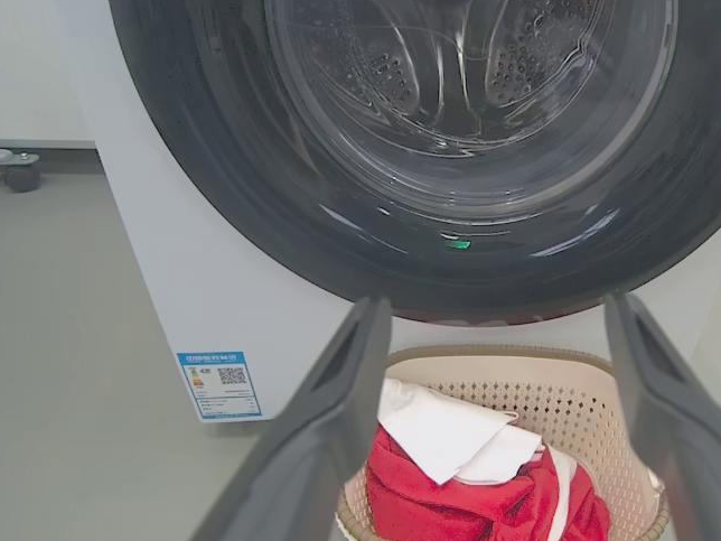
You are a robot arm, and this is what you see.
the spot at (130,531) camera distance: 609 mm.
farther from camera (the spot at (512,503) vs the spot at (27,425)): The spot at (27,425).
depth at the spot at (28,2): 1031 mm.
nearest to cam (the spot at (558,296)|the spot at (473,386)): The spot at (558,296).
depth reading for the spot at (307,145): 453 mm.
